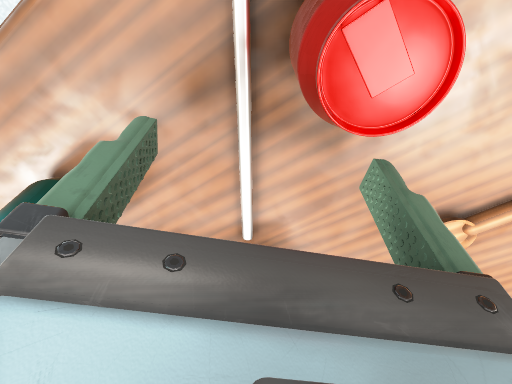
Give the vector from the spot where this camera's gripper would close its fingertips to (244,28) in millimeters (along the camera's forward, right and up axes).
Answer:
(-18, -10, 57)

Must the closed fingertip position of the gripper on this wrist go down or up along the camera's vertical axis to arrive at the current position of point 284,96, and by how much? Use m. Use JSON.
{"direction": "up", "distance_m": 0.034}

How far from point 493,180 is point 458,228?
0.039 meters

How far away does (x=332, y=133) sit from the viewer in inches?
6.77

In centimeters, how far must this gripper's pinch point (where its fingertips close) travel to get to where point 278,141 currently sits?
2.8

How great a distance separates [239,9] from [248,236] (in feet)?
0.464

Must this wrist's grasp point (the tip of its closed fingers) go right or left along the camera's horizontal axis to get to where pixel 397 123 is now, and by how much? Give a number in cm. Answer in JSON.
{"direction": "right", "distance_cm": 4.4}

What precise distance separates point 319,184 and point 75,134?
157 mm

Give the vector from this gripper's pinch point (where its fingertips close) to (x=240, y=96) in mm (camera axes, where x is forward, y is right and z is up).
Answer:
(1, -13, 31)

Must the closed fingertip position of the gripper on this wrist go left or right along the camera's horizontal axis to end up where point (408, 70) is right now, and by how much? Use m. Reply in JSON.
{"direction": "right", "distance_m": 0.042}

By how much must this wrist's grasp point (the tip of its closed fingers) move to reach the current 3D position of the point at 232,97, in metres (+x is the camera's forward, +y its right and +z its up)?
(0.009, -0.018, 0.034)

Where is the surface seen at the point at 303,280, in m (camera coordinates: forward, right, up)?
(0.062, 0.010, -0.019)

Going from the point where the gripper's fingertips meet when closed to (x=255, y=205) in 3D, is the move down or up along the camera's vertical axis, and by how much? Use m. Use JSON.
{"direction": "down", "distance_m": 0.029}

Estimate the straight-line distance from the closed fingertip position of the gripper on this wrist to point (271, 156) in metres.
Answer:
0.031

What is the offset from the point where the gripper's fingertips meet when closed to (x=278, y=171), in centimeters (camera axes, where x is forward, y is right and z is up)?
(3.7, 1.0, -0.6)

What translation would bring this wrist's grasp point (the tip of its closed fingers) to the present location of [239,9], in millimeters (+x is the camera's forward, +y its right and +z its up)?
(-22, -12, 63)

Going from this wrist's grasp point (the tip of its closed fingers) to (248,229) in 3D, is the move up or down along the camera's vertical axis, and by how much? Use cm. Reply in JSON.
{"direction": "down", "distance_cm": 4.6}

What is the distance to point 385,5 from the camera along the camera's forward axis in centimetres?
7.9

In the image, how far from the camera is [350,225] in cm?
21.5

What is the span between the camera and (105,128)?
0.173 metres
